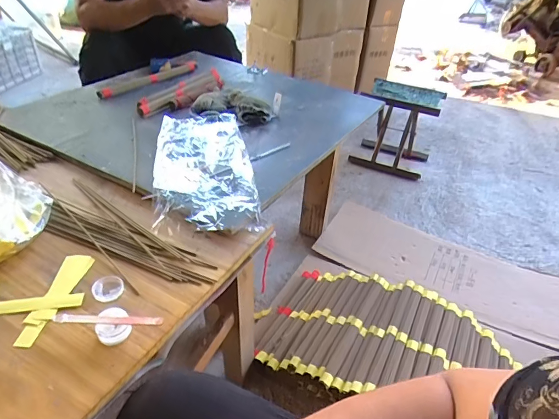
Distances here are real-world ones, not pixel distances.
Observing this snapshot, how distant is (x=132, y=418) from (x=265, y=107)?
27.59 inches

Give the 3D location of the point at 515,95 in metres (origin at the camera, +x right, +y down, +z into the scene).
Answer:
(1.489, -0.717, 2.464)

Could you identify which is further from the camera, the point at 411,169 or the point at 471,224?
the point at 411,169

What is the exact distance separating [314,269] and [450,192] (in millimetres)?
722

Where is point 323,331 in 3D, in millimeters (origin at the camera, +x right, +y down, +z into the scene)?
(95, 263, 841)

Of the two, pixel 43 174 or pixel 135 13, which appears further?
pixel 135 13

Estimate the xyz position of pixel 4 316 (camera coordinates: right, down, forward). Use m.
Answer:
(-0.329, 0.128, 0.468)

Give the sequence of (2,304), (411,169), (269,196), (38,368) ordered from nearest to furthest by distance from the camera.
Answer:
(38,368) < (2,304) < (269,196) < (411,169)

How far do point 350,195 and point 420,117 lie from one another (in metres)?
0.689

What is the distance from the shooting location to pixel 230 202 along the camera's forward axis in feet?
2.117

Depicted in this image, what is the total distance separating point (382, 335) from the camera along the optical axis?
803 mm

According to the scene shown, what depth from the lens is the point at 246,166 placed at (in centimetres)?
72.1

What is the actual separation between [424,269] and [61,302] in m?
0.972

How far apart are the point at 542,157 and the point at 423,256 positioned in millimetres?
1045

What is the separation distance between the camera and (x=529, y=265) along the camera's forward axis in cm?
121.2

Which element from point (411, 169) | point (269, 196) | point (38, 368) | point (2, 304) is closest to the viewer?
point (38, 368)

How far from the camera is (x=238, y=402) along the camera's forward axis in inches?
16.16

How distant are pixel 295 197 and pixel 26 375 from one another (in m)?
1.064

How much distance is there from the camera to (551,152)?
6.035ft

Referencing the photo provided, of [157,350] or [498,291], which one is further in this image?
[498,291]

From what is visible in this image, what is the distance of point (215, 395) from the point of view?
1.355 ft

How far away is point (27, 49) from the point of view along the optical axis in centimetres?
231.6

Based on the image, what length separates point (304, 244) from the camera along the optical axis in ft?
4.170
